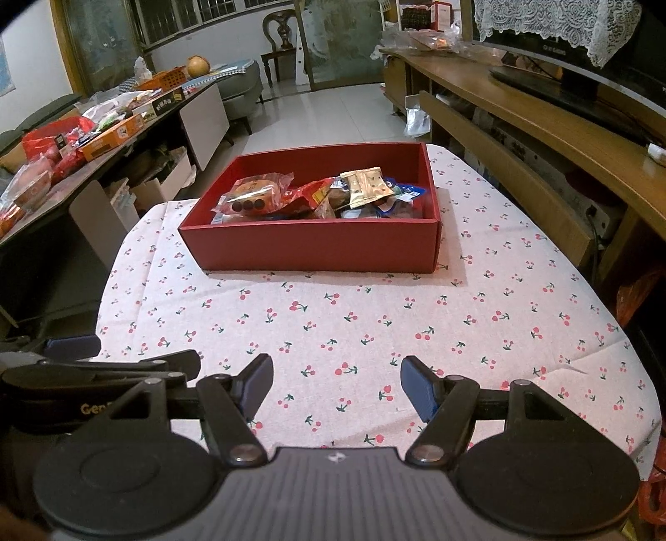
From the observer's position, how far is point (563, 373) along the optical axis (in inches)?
8.63

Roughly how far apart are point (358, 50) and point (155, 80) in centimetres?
171.8

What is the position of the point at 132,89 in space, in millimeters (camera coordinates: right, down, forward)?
(-1202, -1181, 1237)

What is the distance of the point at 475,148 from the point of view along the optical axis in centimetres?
50.8

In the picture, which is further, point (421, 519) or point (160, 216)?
point (160, 216)

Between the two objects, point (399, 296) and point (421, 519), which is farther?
point (399, 296)

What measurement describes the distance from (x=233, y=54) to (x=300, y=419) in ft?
13.051

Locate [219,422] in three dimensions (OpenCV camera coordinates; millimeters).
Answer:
(-28, 32, 66)

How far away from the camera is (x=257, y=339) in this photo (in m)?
0.293

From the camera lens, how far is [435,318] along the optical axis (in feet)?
0.926

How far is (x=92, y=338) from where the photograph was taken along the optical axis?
0.618 feet

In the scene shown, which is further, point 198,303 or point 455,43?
point 455,43

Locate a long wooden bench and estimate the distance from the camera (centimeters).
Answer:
(520, 137), 42.2 centimeters

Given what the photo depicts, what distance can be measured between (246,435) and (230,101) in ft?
5.808

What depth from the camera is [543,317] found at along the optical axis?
10.30 inches

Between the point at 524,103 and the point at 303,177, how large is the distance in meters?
0.403

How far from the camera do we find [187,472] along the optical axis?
0.046 metres

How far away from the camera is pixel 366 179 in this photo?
1.138 feet
